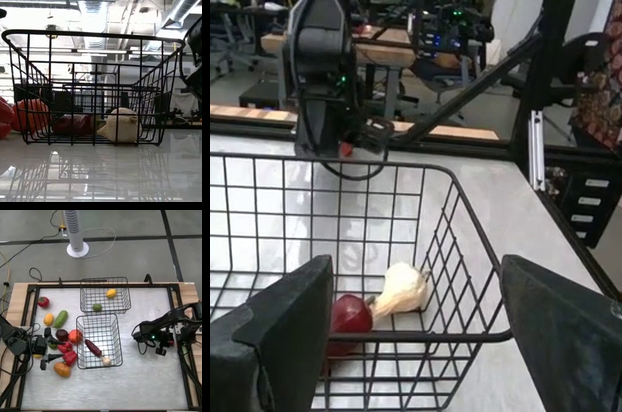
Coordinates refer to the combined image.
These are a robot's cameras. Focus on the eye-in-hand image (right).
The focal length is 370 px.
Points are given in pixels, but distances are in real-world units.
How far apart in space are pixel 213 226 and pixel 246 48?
413.7cm

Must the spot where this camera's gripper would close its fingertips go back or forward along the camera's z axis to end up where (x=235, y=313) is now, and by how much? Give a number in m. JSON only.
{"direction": "back", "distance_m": 0.042}

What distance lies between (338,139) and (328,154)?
0.075ft

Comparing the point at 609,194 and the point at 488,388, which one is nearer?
the point at 488,388

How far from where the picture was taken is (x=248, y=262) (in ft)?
1.31

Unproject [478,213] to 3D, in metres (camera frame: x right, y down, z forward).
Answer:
(0.092, 0.011, 0.570)

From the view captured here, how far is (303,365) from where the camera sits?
0.248 ft

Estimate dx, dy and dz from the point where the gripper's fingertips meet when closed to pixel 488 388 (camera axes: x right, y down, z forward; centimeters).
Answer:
(6.0, 13.4, 20.6)

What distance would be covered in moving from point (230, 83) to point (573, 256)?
12.357 ft

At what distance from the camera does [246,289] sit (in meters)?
0.37

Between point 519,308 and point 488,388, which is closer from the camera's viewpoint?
point 519,308

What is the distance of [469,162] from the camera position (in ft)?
2.40

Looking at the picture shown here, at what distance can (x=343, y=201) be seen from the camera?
53.9 cm

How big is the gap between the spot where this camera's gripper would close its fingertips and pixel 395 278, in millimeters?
267

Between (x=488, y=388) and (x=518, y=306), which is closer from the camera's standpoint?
(x=518, y=306)

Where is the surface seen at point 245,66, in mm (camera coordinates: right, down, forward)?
(-1905, -1550, 3967)

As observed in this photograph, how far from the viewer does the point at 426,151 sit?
73.6 cm

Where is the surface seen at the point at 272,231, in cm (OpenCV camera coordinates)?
(-18.3, 3.3, 45.6)

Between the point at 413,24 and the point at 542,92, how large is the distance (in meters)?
1.77

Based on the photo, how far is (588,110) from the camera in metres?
3.31

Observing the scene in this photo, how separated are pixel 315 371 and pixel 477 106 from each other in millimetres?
3538

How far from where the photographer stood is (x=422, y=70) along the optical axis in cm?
277.3

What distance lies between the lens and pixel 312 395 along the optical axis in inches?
3.27

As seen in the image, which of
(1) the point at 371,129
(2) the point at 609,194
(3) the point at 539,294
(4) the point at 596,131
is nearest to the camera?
(3) the point at 539,294

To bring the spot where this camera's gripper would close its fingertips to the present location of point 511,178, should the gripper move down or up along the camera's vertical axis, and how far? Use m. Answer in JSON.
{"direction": "up", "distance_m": 0.069}

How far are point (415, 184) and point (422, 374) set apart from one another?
13.89 inches

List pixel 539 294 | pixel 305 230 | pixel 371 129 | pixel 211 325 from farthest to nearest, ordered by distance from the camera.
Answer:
pixel 371 129 → pixel 305 230 → pixel 539 294 → pixel 211 325
